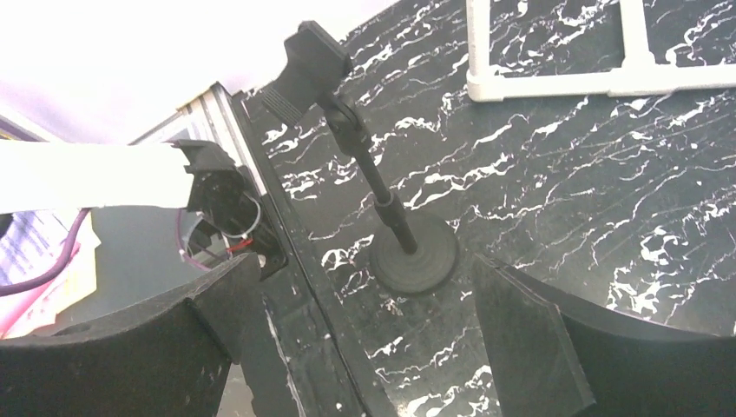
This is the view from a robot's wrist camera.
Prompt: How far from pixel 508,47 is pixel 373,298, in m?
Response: Close to 0.422 m.

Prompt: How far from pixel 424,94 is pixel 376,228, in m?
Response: Close to 0.226 m.

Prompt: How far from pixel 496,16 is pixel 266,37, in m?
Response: Close to 0.401 m.

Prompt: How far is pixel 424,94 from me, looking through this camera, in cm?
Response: 57.0 cm, roughly.

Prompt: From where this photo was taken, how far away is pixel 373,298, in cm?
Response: 45.6 cm from the camera.

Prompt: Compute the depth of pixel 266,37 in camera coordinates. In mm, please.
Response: The camera is 688 mm from pixel 266,37.

